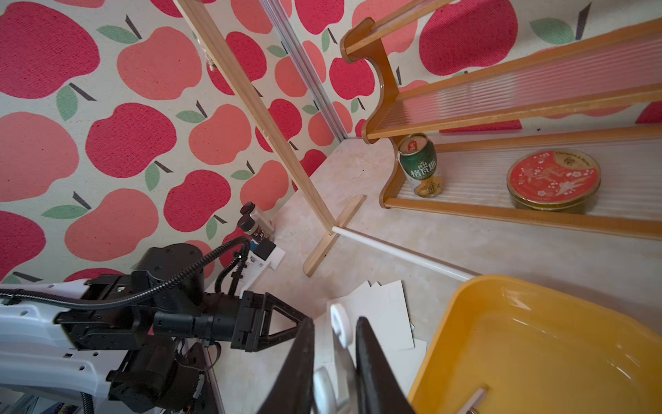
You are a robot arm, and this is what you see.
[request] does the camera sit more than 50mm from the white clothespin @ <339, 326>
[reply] Yes.
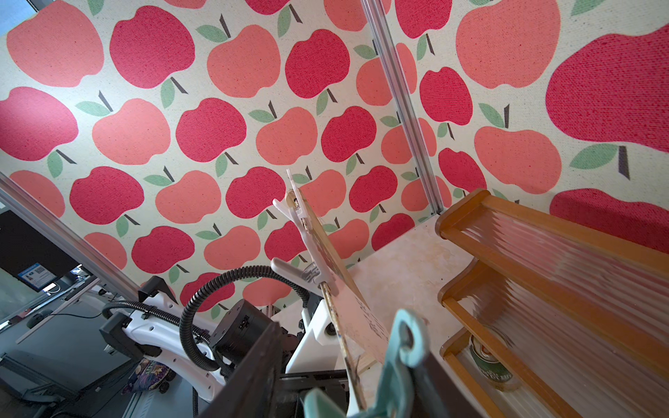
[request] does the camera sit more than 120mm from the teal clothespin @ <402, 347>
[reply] No.
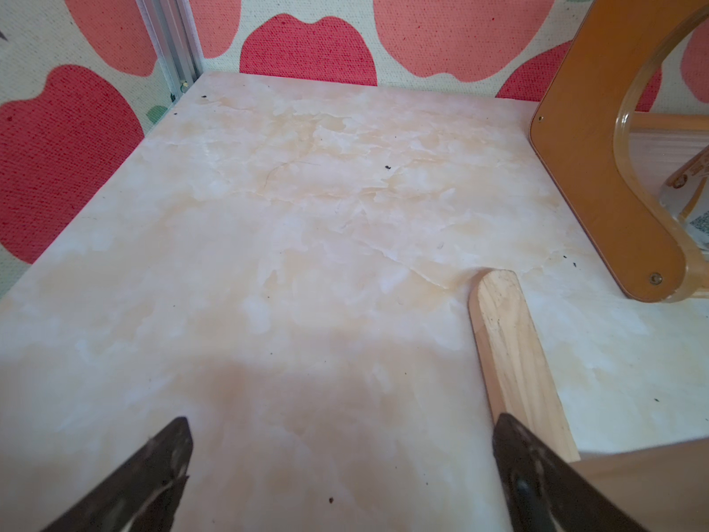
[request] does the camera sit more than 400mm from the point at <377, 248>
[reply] No.
